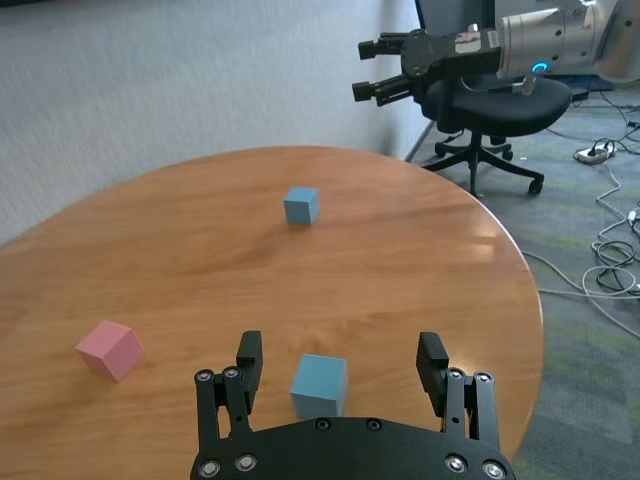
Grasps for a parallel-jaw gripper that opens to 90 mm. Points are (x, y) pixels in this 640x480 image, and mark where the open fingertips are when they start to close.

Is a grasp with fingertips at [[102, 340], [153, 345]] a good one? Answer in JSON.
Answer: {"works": true}

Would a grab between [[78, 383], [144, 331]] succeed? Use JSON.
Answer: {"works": true}

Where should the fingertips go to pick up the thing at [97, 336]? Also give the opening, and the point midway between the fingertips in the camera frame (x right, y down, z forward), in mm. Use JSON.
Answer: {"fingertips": [[69, 363], [160, 356]], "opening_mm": 76, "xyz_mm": [-160, 92, 310]}

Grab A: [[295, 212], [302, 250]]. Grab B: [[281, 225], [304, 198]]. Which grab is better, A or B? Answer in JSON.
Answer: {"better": "B", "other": "finger_hits_object"}

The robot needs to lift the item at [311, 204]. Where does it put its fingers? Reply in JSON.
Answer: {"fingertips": [[282, 210], [324, 214]]}

